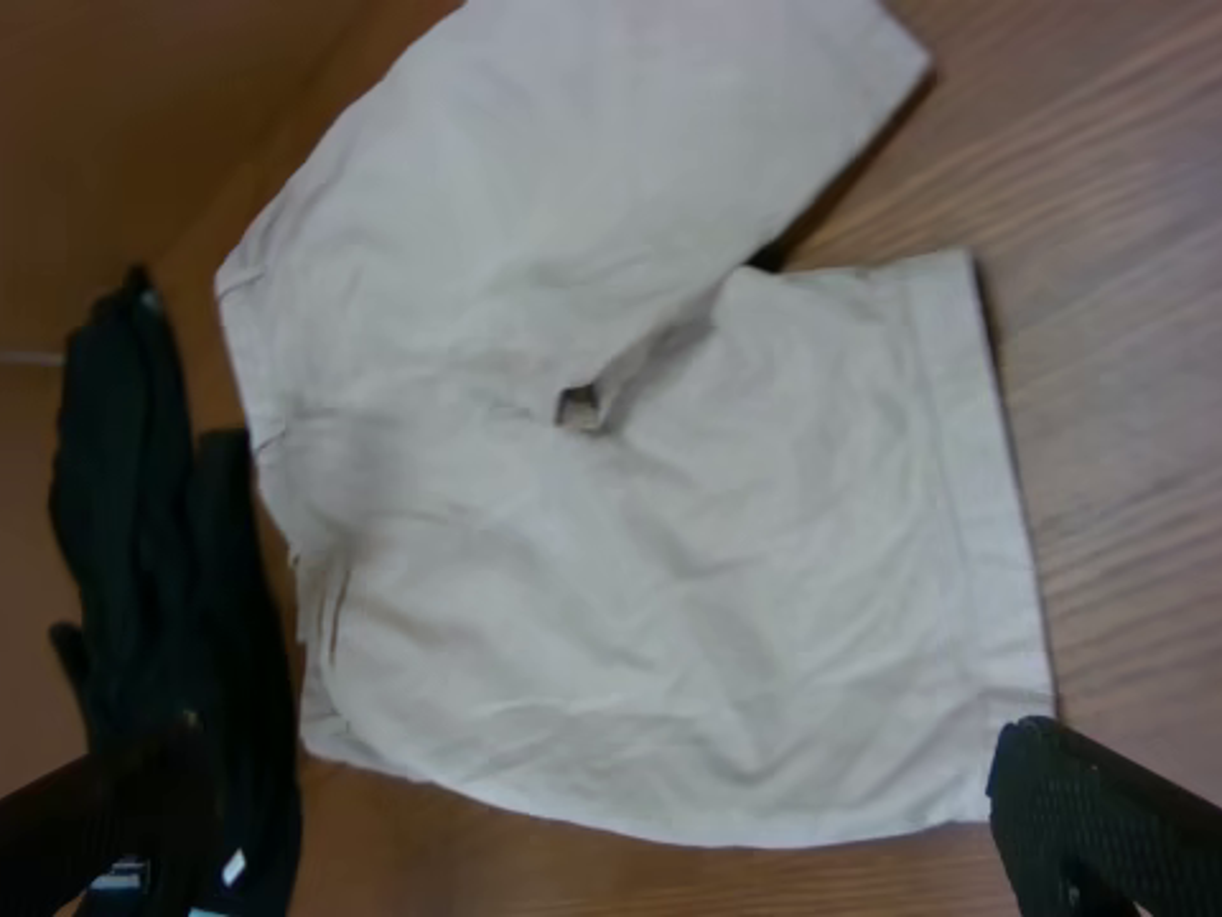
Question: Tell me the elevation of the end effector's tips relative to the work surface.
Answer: I'd estimate 12.0 in.

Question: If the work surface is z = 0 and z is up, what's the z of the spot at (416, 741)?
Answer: Its height is 2.1 in.

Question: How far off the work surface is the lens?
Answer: It's 14.9 in up.

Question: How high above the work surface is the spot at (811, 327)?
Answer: Its height is 1.1 in.

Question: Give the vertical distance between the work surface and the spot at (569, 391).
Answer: It's 1.5 in up.

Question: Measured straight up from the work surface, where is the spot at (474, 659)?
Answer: Its height is 1.2 in.

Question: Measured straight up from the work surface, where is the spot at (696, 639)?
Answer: Its height is 0.7 in.

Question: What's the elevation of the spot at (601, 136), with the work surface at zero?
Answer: Its height is 0.0 in.

